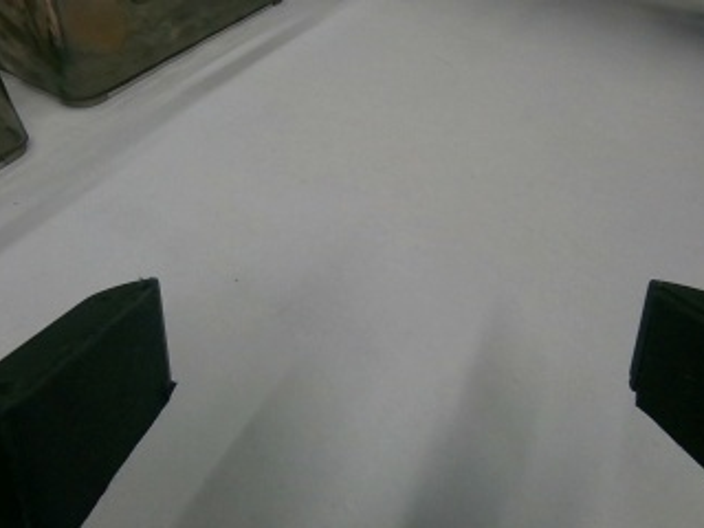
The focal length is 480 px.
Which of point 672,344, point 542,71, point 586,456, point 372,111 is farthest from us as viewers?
point 542,71

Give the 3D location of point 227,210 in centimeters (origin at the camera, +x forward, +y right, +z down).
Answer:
(16.7, -4.3, -1.9)

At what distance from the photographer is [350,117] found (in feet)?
0.692

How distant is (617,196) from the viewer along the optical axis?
19.9cm

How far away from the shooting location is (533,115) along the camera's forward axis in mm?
232

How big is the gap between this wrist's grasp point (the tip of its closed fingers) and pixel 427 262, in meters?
0.052

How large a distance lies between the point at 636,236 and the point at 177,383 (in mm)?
173

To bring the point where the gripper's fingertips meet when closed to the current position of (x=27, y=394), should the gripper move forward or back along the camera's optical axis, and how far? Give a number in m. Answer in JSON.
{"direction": "back", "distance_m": 0.059}

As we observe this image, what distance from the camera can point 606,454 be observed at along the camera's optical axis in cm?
12.7

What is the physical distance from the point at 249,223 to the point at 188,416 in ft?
0.226

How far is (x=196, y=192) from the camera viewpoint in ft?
0.558

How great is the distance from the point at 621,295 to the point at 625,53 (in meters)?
0.203

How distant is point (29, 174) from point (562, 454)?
19.1 centimetres

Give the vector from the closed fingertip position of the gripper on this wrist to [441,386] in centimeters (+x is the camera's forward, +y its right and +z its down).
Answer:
(2.1, 1.4, 2.7)

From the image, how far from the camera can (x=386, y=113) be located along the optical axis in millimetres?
217

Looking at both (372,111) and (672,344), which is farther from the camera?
(372,111)

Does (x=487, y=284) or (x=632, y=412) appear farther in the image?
(x=487, y=284)

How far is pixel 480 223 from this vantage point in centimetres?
17.8

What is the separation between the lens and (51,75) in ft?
0.607

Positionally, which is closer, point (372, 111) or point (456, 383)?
point (456, 383)

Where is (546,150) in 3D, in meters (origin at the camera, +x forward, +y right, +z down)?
(0.214, 0.088, -0.051)

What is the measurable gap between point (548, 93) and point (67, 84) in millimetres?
223

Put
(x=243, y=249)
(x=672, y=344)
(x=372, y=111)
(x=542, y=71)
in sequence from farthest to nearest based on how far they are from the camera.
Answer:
(x=542, y=71) → (x=372, y=111) → (x=243, y=249) → (x=672, y=344)

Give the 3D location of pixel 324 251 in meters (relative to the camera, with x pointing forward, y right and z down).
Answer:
(0.160, -0.009, -0.004)

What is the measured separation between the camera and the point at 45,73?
187 millimetres

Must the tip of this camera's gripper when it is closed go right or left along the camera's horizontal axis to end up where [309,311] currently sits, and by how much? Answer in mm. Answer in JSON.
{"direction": "left", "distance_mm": 24}

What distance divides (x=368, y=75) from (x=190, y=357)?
6.56 inches
